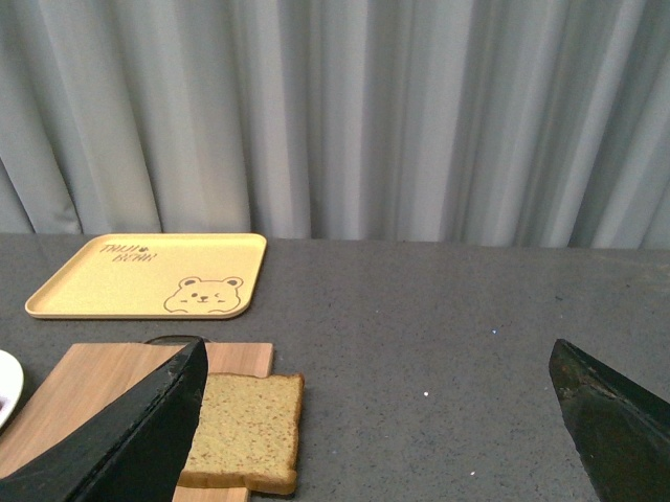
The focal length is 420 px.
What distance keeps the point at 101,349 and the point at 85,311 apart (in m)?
0.12

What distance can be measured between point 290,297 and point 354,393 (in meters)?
0.20

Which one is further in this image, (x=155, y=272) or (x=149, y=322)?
(x=155, y=272)

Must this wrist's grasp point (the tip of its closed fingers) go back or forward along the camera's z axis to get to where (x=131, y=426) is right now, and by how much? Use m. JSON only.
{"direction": "back", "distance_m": 0.030}

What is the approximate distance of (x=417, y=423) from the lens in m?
0.41

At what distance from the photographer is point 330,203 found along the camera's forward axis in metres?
0.76

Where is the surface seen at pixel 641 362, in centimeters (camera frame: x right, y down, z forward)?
(35.9, 12.5, 48.5)

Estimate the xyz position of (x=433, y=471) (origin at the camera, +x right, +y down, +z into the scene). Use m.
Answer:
(0.088, 0.191, 0.368)

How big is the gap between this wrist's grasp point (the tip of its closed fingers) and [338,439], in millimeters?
334

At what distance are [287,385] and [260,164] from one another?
416 mm

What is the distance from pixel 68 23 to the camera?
56.3 cm

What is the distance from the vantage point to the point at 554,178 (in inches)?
27.67

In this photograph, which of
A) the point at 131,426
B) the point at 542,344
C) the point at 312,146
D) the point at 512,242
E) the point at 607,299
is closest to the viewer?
the point at 131,426

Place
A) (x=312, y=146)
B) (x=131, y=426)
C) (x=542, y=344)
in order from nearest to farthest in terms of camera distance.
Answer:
(x=131, y=426) < (x=542, y=344) < (x=312, y=146)

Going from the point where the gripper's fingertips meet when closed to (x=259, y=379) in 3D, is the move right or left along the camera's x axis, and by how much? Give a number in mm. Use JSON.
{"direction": "left", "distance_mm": 85}

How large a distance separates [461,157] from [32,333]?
0.67 m

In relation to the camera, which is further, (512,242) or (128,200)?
(512,242)

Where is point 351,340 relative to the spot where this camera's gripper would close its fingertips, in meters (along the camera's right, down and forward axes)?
(0.012, 0.082, 0.417)

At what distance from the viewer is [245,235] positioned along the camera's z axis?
74.0cm

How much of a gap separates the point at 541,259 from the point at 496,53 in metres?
0.33

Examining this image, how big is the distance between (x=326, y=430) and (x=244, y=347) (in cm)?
14.1

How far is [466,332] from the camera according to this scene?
53.0cm

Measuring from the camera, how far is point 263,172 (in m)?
0.71

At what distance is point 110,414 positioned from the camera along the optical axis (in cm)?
7.3

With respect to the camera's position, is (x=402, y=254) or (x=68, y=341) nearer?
(x=68, y=341)

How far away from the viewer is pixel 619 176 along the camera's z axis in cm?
67.8

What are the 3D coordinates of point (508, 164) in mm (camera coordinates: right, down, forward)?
(285, -151, 684)
